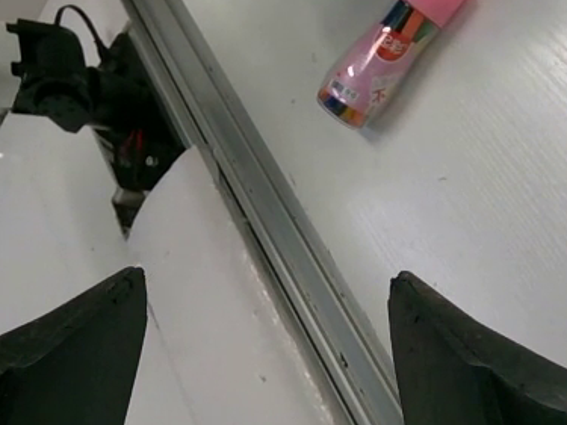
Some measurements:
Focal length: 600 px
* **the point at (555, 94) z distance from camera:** 36.5 centimeters
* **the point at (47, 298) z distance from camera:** 75.6 centimeters
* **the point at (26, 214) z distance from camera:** 81.7 centimeters
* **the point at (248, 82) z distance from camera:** 55.3 centimeters
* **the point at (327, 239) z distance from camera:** 47.3 centimeters
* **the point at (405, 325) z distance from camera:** 12.4 centimeters
